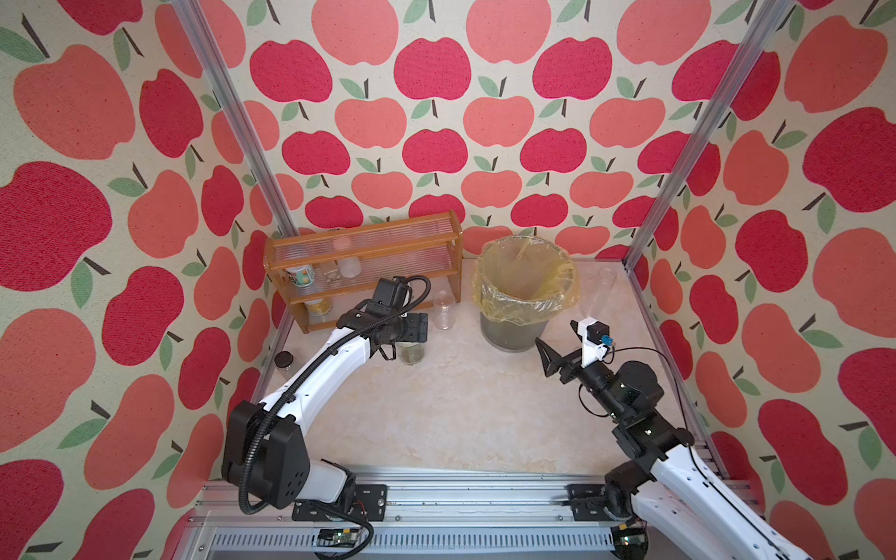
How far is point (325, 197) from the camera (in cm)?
108.0
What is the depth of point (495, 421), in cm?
87.7
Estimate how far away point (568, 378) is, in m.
0.670
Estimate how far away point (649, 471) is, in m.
0.562
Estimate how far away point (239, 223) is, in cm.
89.2
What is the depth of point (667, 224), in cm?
106.5
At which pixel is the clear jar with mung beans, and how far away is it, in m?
(444, 301), 0.993 m
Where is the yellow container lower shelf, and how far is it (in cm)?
(320, 306), 103.4 cm
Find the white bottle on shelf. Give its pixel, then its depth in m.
(349, 267), 0.971 m
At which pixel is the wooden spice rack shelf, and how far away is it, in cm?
(307, 271), 93.0 cm
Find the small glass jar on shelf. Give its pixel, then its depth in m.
(333, 278), 0.964 m
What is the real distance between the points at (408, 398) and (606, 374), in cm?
50.8
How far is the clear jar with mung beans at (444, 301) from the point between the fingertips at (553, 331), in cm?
35.6
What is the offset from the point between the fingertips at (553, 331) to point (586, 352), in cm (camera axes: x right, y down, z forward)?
2.9, 2.7, -10.3
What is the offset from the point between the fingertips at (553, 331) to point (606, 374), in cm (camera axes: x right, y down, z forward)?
6.9, 6.9, -9.8
